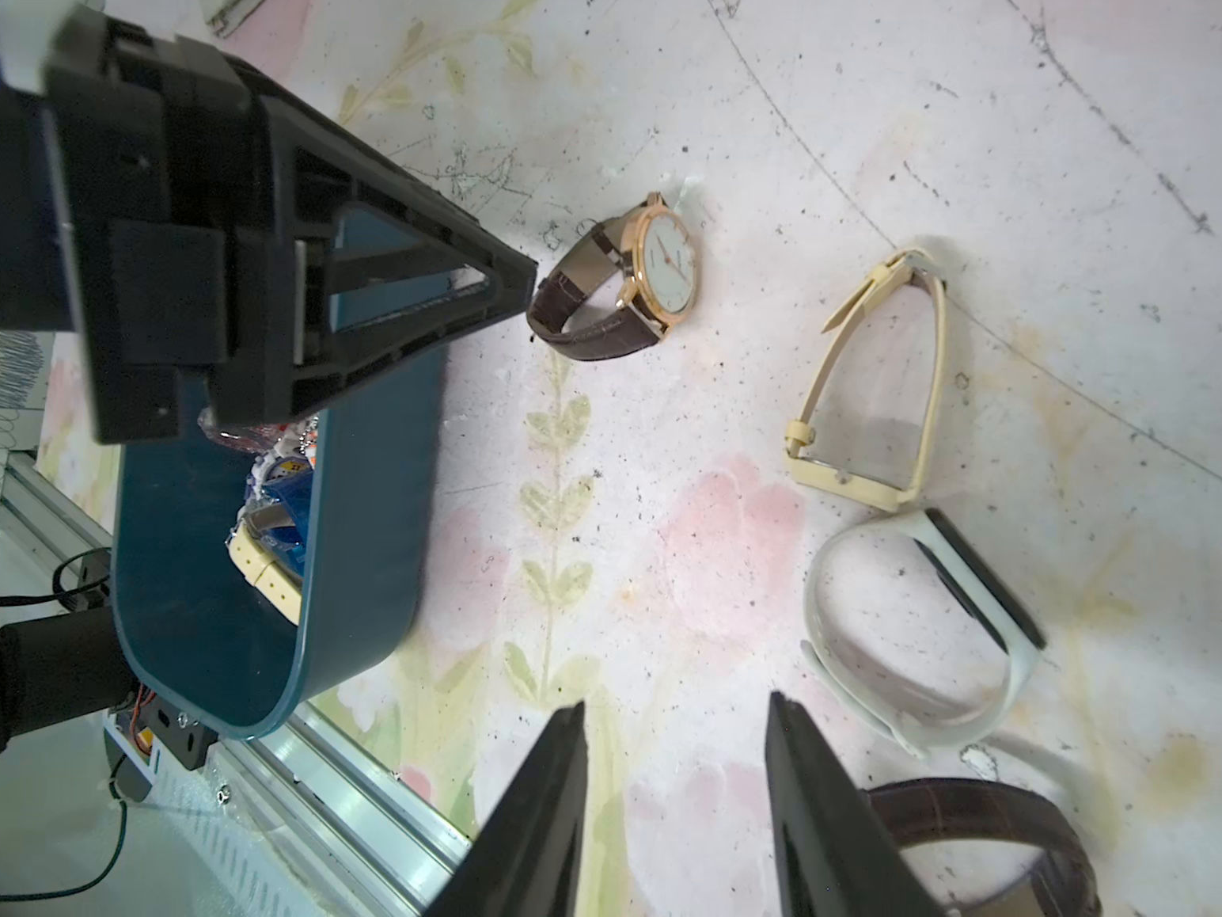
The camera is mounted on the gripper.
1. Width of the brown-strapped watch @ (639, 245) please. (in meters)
0.047 metres
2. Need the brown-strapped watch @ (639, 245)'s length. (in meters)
0.066 metres
